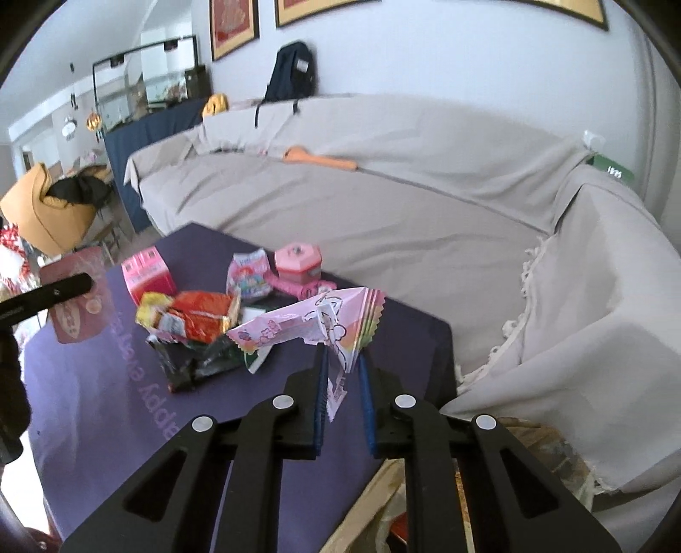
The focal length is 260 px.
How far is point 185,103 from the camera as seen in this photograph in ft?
4.933

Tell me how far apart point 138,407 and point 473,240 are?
61.8cm

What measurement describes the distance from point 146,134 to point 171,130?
0.737ft

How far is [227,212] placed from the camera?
662 millimetres

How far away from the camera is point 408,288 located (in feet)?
1.321

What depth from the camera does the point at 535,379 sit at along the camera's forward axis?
0.581ft

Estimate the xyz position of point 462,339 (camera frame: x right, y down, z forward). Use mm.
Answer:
(165, 72, 326)

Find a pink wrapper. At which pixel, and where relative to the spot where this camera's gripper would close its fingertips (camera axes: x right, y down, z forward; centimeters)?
(315, 328), offset (-1.4, -1.5, 0.5)

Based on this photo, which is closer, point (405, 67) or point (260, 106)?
point (405, 67)

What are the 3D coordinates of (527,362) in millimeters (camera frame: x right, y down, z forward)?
(171, 70, 191)

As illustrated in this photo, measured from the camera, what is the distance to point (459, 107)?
23.17 inches

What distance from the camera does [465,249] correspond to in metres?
0.471

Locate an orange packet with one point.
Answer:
[204,315]

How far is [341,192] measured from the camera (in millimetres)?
686

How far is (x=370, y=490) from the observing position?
0.161 meters

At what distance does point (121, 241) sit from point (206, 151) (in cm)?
100.1

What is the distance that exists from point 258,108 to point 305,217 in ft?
3.293

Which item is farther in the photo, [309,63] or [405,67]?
[309,63]

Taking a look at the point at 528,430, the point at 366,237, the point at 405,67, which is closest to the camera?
the point at 528,430
